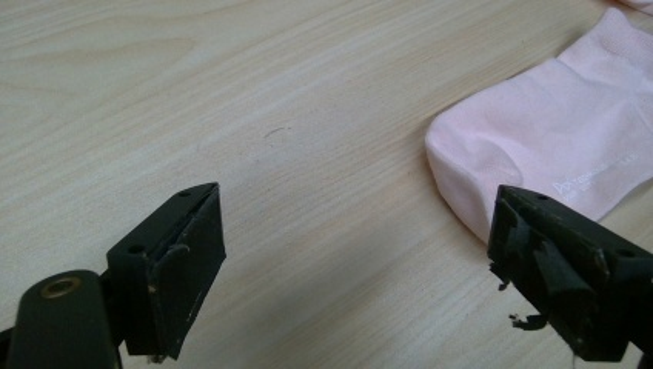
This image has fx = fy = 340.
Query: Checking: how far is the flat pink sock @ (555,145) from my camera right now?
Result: ~161 mm
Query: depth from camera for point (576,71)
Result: ~182 mm
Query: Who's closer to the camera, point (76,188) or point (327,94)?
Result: point (76,188)
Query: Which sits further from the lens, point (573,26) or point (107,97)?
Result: point (573,26)
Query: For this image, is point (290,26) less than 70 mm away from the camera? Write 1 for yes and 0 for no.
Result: 0
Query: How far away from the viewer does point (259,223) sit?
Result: ~132 mm
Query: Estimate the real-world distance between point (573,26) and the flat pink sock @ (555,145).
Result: ~96 mm
